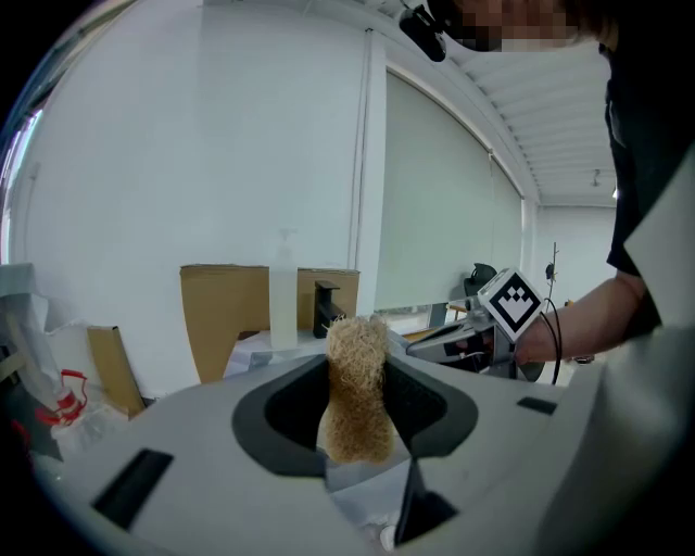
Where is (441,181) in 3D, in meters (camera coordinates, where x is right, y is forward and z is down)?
(0.698, 1.073, -0.728)

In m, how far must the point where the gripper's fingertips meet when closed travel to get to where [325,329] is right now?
0.391

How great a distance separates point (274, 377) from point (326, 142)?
0.736 m

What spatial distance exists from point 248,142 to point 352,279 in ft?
2.048

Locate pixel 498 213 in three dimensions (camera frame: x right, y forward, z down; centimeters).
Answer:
(194.5, 164.4, -82.3)

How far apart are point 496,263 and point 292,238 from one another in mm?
2389

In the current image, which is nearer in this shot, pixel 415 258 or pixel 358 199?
pixel 358 199

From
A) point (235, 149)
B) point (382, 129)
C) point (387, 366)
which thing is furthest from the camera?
point (382, 129)

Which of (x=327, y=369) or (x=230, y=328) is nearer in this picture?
(x=327, y=369)

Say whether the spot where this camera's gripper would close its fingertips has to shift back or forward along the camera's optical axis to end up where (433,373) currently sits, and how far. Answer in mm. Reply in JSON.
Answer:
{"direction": "back", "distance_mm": 39}

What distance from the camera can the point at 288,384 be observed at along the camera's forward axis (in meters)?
0.065

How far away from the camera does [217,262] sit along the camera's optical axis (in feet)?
1.420

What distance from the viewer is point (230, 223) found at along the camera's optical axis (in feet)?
1.441

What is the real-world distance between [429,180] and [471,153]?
100.7cm

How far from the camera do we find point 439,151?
104.2 cm

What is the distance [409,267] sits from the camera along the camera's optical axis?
1.018 m

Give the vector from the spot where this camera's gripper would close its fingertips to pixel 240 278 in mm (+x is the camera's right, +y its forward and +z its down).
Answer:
(-350, 340, -45)

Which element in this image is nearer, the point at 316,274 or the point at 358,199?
the point at 316,274

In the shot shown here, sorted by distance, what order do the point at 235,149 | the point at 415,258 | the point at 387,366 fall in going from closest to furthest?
the point at 387,366
the point at 235,149
the point at 415,258

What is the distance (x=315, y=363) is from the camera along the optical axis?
0.093 metres

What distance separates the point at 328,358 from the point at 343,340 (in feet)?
0.055

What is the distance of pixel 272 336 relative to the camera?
14.70 inches

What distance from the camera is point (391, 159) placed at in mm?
858

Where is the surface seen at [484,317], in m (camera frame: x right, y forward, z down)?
(0.181, 0.183, 0.057)

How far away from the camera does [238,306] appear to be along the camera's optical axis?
1.490ft

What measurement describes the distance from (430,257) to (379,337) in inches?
45.07

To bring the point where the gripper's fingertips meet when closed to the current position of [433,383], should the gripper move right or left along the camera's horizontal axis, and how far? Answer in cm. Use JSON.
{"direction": "right", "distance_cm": 3.0}
